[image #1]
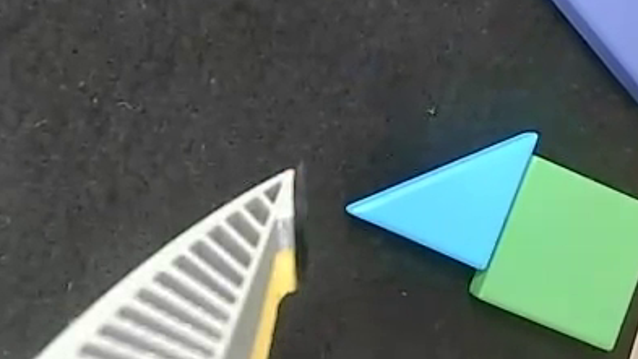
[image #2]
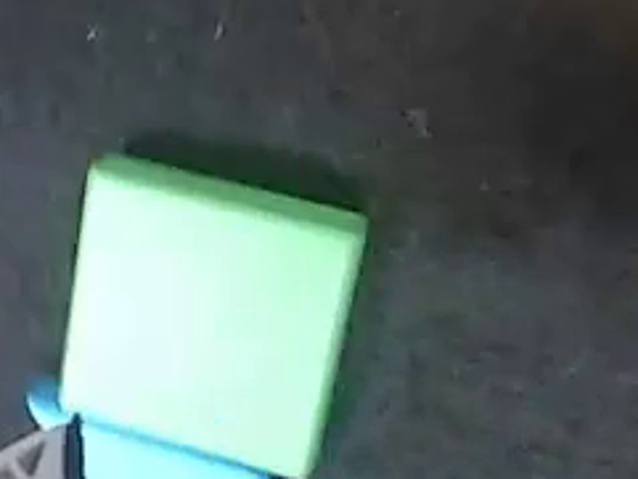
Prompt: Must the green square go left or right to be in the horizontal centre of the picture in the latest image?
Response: right

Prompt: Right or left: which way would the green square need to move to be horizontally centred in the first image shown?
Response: left

